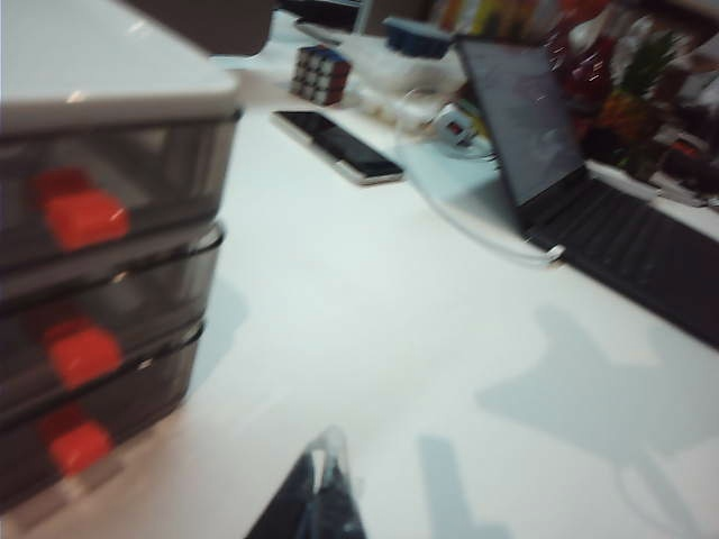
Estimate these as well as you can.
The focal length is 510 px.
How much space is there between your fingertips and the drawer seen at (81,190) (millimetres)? 114 millimetres away.
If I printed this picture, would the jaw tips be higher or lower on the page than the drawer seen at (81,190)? The jaw tips are lower in the picture.
